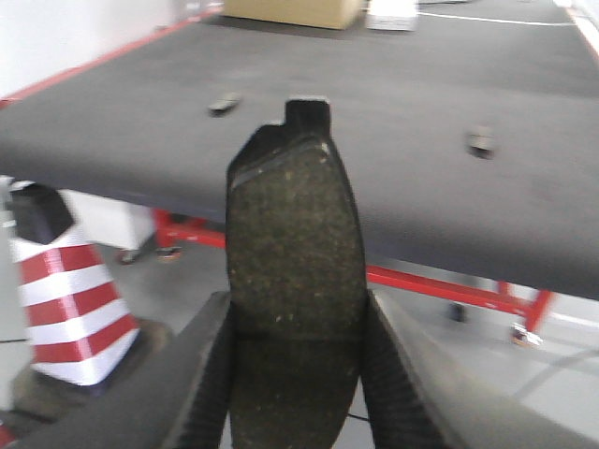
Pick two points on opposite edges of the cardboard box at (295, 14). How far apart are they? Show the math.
True size ≈ 46.9 cm
Opposite edges: (223, 14), (357, 14)
Size in the image = 357 − 223 = 134 px
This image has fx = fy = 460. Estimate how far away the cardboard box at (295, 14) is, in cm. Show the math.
Depth = focal length × true size ÷ size in the image = 460 × 46.9 ÷ 134 = 161.0 cm
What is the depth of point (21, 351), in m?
1.444
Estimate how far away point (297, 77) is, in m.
1.151
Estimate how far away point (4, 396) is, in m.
1.305
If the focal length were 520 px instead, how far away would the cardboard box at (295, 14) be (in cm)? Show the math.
Depth = focal length × true size ÷ size in the image = 520 × 46.9 ÷ 134 = 182.0 cm
